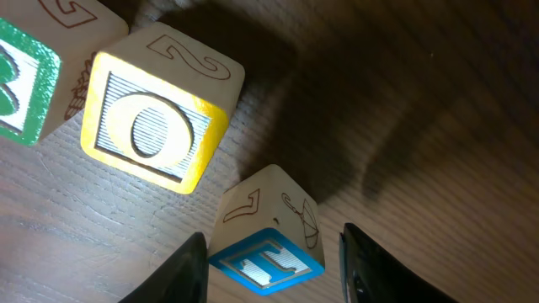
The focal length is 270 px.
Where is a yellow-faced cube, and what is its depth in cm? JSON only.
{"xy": [163, 91], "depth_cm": 5.8}
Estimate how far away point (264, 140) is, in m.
0.10
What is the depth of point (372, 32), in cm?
7.6
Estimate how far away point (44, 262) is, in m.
0.16
